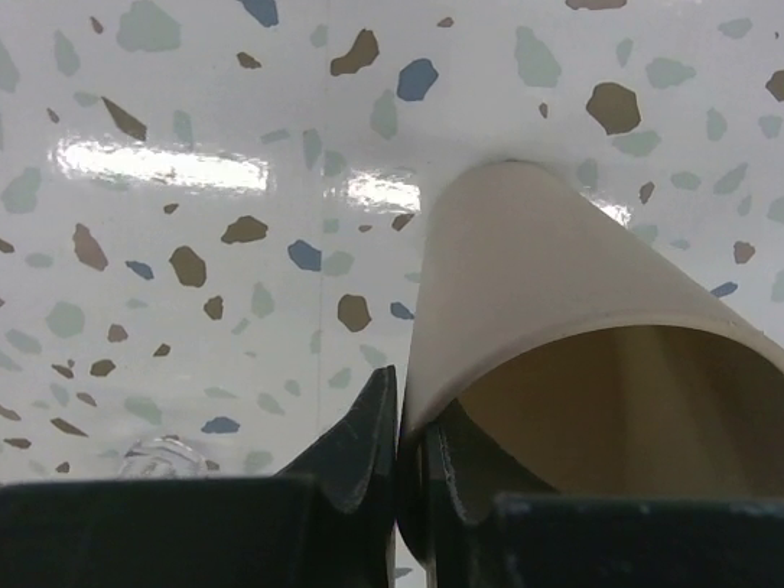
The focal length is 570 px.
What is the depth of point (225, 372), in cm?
26.5
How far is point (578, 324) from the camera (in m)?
0.096
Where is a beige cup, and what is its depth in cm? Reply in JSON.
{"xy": [608, 372], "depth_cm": 17.5}
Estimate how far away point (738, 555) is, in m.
0.031
